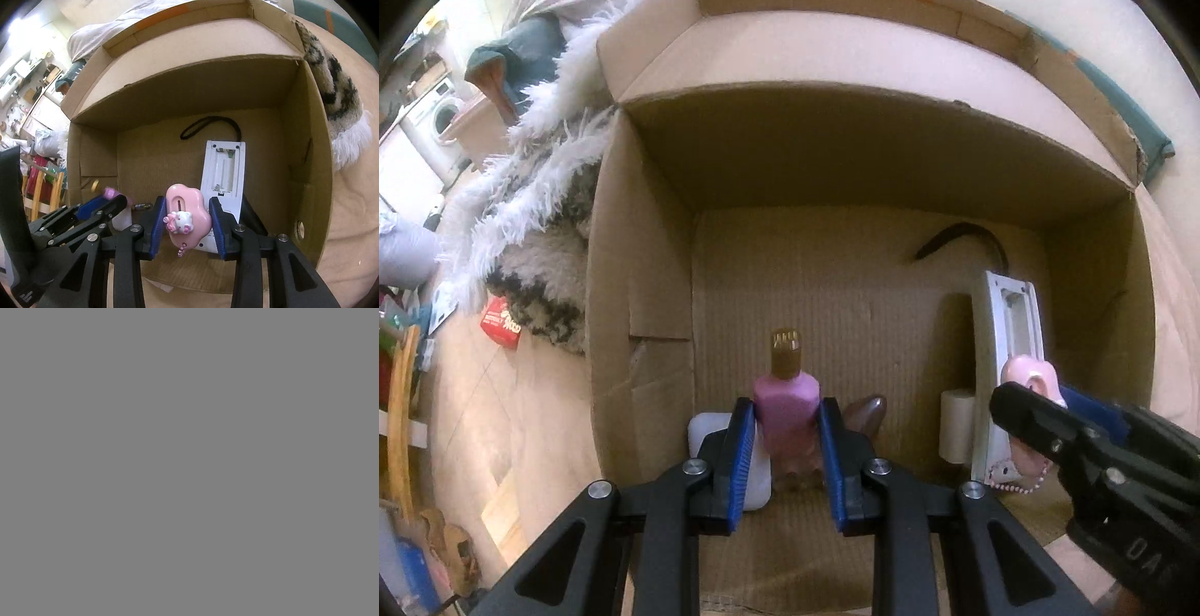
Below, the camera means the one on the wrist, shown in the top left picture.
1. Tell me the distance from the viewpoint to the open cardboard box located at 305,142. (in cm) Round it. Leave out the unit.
10
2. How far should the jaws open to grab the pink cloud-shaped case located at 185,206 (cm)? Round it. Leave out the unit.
3
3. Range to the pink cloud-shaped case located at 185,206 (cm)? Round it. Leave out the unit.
11
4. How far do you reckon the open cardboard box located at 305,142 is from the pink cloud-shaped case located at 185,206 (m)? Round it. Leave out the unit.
0.12
